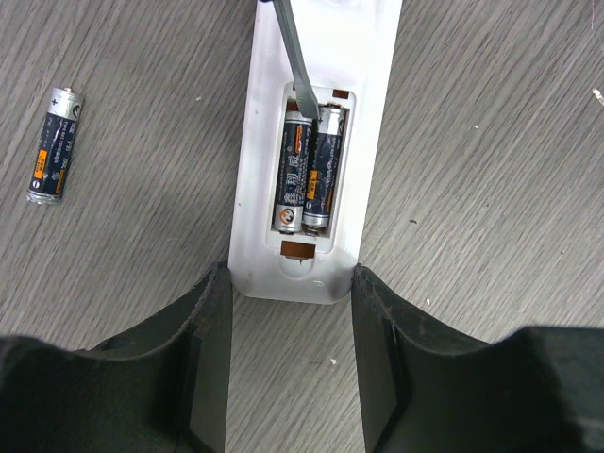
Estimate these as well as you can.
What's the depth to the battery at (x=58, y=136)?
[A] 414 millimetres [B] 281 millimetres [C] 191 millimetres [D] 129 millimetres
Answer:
[D]
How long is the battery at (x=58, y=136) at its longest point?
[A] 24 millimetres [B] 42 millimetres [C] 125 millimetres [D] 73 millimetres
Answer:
[B]
